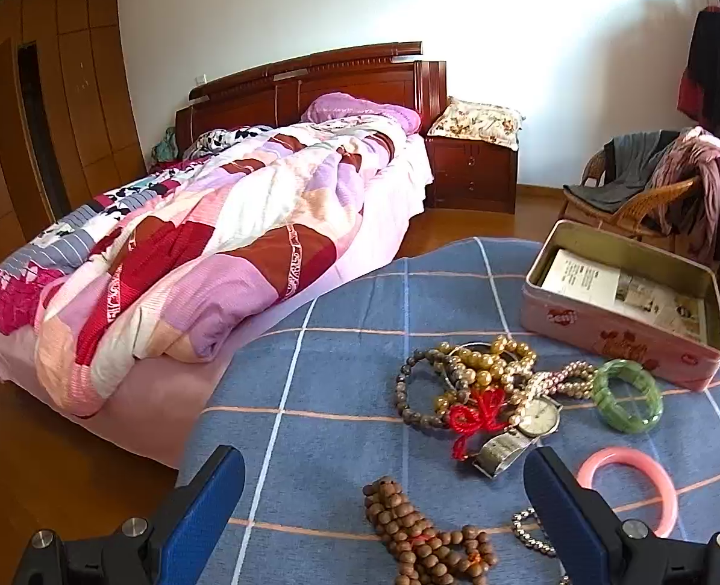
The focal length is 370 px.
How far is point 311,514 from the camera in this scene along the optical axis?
18.9 cm

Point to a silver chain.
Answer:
(536, 534)

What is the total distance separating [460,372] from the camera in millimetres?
248

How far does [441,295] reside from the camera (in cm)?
36.2

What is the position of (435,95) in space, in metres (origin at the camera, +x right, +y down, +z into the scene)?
(0.424, -1.200, 1.976)

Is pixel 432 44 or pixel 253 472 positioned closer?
pixel 253 472

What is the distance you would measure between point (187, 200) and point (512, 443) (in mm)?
934

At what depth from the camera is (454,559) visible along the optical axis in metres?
0.147

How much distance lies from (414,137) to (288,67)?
3.568 feet

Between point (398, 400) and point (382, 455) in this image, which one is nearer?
point (382, 455)

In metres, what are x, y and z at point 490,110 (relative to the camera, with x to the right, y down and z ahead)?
(0.734, -1.100, 1.909)

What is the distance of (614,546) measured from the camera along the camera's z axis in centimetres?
4.9

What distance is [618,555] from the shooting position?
0.155 ft

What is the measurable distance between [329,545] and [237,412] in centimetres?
12.7

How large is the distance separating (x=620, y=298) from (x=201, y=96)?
10.092 ft

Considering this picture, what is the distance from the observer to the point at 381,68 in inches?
79.30

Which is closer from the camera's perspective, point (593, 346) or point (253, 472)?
point (253, 472)

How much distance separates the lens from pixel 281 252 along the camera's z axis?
2.117 ft
